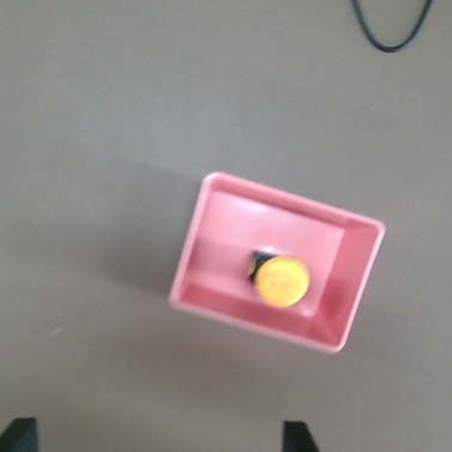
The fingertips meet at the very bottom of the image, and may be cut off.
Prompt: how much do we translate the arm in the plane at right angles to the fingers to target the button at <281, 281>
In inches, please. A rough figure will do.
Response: right: 3 inches / up: 1 inch

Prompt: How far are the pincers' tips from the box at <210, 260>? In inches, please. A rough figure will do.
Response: 11 inches

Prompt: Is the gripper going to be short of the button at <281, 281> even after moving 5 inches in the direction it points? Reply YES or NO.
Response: YES

